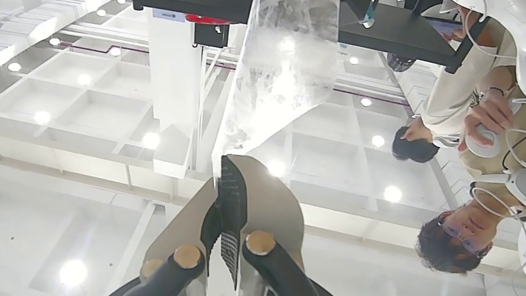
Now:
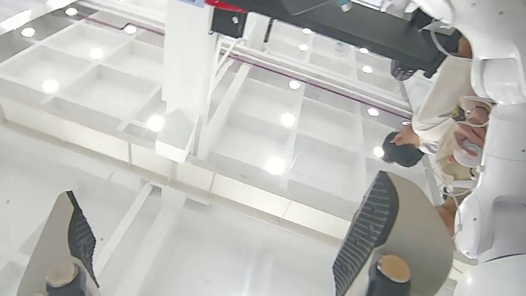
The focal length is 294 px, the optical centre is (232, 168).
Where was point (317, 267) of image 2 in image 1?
[335, 269]
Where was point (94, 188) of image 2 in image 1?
[97, 213]
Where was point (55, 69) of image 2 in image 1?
[45, 100]
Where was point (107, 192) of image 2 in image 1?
[112, 218]
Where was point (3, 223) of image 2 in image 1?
[10, 263]
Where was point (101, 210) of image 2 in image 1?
[108, 237]
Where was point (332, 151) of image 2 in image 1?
[335, 148]
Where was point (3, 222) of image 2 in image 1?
[9, 262]
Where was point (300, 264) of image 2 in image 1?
[317, 268]
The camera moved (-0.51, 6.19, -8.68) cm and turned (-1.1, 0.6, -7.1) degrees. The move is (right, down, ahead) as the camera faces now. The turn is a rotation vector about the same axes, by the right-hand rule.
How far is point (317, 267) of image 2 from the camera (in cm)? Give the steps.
Match in image 1: (335, 269)
Lens distortion: small
With the camera's turn undone = (335, 269) rotated by (1.1, -0.6, 7.1) degrees = (318, 274)
Shift in y = 274 - 267 = 7 px, too small to triangulate
Estimated depth ~ 404.1 cm
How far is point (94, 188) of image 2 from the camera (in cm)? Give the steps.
Match in image 1: (97, 213)
Lens distortion: small
With the camera's turn undone = (97, 213) rotated by (1.1, -0.6, 7.1) degrees = (89, 190)
Shift in x = 89 - 94 = -5 px, too small to triangulate
Estimated depth ~ 419.5 cm
